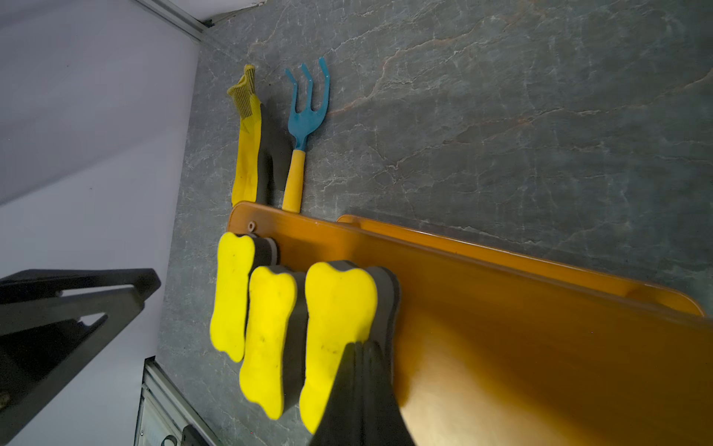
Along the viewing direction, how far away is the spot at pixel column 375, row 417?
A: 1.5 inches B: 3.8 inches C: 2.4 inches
C
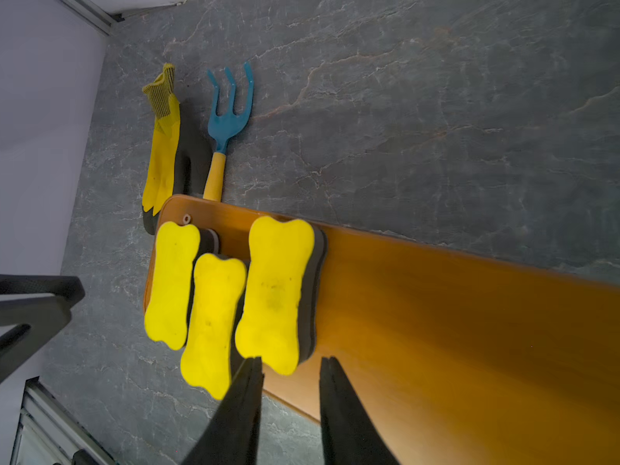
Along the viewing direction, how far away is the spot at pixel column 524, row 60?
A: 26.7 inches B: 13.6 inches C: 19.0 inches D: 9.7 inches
D
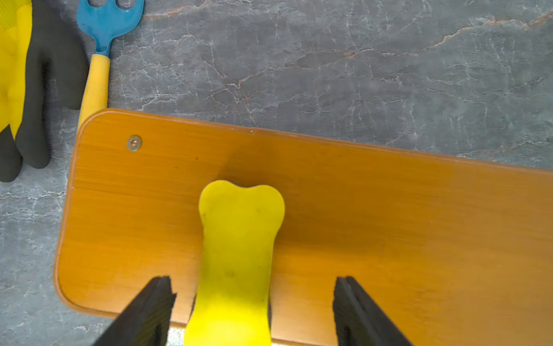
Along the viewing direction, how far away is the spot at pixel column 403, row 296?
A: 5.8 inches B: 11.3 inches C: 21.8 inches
A
